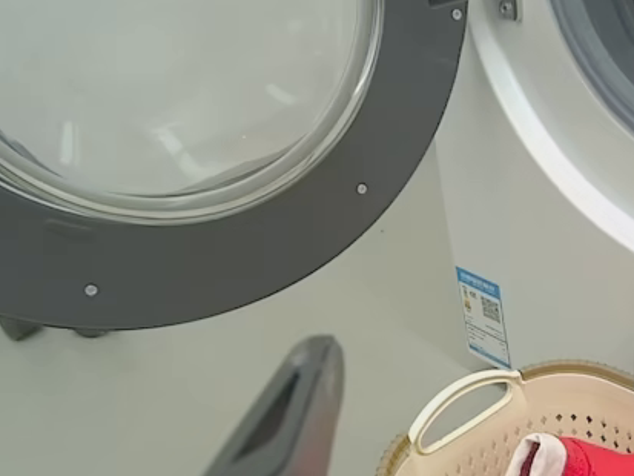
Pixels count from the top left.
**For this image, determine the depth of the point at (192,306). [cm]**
54.5 cm.

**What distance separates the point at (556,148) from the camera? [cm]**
I'd say 58.2 cm.

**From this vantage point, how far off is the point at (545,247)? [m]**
Estimated at 0.616 m.

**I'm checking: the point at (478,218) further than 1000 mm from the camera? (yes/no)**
no

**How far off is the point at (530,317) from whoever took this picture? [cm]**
I'd estimate 67.3 cm.

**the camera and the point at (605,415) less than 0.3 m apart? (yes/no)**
no

